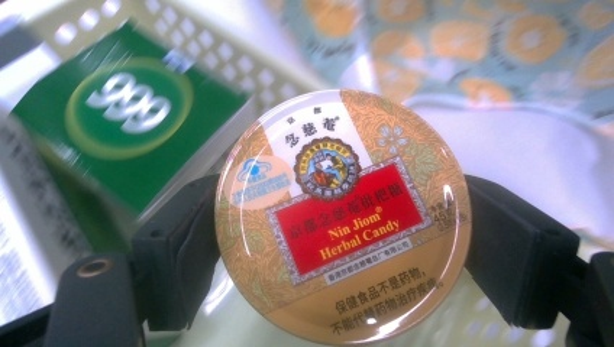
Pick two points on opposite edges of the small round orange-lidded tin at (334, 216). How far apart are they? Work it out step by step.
Real size ≈ 6.1 cm
Edges: (216, 216), (469, 216)
Size in pixels = 469 - 216 = 253 px
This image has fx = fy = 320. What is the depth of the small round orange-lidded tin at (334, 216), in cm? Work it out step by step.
Distance = focal length * real size / size in pixels = 320 * 6.1 / 253 = 7.7 cm
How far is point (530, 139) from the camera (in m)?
0.241
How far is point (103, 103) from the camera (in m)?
0.144
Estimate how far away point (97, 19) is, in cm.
18.3
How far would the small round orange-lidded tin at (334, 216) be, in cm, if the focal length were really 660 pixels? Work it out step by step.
Distance = focal length * real size / size in pixels = 660 * 6.1 / 253 = 15.9 cm
